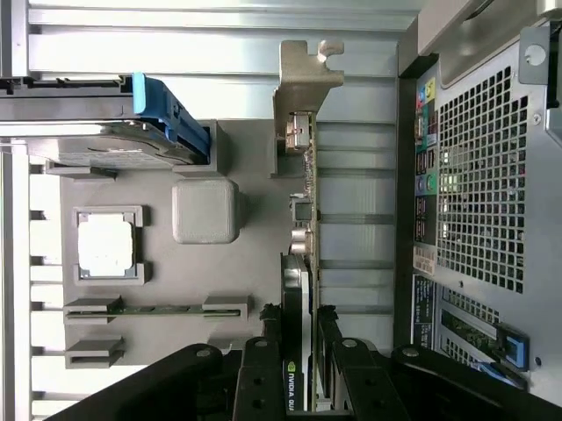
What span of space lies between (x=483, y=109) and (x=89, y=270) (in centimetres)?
30.3

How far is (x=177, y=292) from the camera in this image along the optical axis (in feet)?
0.969

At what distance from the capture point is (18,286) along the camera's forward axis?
11.81 inches

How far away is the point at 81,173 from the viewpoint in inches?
9.90

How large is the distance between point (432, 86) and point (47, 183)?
12.77 inches

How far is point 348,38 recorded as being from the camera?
0.295m

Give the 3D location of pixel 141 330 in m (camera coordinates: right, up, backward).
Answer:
(-0.119, -0.099, -0.295)

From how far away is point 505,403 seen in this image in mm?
79

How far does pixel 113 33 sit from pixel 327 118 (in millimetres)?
198

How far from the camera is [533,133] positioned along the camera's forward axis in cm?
15.2

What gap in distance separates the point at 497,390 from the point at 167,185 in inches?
10.42

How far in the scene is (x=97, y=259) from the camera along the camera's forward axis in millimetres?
278

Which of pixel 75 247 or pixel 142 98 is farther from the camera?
pixel 75 247

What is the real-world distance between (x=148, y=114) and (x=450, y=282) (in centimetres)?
20.3

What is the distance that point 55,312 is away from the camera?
0.302m

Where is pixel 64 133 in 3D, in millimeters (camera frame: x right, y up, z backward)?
(-94, 35, -149)

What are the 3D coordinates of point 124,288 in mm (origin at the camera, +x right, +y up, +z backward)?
(-133, -63, -293)

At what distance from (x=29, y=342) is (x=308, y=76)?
13.14 inches

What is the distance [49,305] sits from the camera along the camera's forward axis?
11.92 inches

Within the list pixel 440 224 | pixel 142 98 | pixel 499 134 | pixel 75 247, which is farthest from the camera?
pixel 75 247

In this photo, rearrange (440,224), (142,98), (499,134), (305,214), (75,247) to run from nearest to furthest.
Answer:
(142,98), (305,214), (499,134), (440,224), (75,247)

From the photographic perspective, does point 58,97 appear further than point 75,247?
No

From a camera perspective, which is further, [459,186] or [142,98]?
[459,186]
